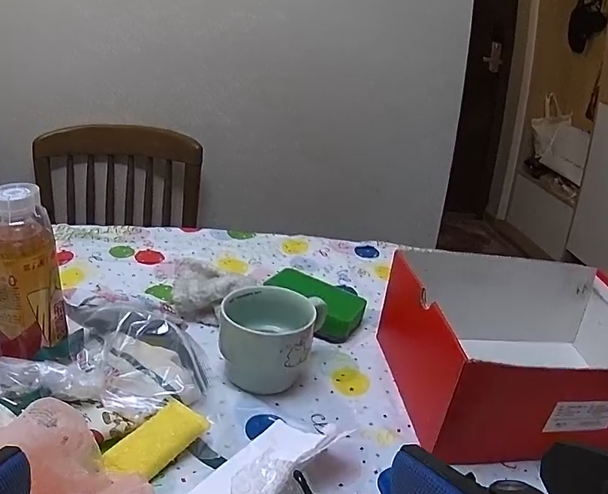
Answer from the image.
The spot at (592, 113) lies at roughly 2.48 m from the camera.
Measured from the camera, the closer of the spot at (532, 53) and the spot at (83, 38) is the spot at (83, 38).
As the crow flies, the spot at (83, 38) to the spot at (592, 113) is 2.33 m.
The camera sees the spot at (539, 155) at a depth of 3.02 m.
